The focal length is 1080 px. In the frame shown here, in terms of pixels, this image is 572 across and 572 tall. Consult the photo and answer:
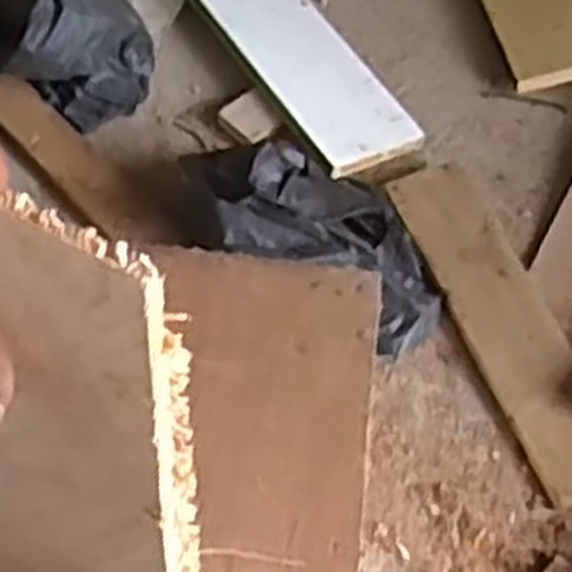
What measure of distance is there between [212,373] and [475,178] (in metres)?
0.411

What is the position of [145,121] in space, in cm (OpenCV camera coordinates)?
(-12.3, -14.3, 93.3)

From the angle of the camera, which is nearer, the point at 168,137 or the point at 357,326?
the point at 357,326

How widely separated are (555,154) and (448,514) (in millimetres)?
341

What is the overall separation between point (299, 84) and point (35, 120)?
23.1 cm

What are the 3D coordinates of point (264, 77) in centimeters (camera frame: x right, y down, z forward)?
(-1.9, -18.2, 93.6)

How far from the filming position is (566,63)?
3.191ft

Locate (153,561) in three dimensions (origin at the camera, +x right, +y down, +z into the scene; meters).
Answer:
(-0.041, 0.084, 0.338)

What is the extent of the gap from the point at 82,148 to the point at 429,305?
32.0 centimetres

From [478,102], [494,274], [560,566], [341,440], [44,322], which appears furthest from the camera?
[478,102]

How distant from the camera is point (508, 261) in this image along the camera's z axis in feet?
2.886

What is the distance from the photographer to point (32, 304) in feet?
0.818

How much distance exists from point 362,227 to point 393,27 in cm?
25.0

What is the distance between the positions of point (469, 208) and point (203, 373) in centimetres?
38.9

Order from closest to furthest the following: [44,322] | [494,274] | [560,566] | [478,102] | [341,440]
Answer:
[44,322], [341,440], [560,566], [494,274], [478,102]

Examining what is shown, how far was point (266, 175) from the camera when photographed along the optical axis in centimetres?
81.5

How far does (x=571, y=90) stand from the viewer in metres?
0.971

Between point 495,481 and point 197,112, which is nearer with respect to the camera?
point 495,481

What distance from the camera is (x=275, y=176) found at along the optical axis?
817 mm

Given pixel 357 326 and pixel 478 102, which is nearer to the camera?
pixel 357 326

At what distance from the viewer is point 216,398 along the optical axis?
58.0 cm

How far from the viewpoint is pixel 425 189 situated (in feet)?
2.969

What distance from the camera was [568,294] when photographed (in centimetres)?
86.4
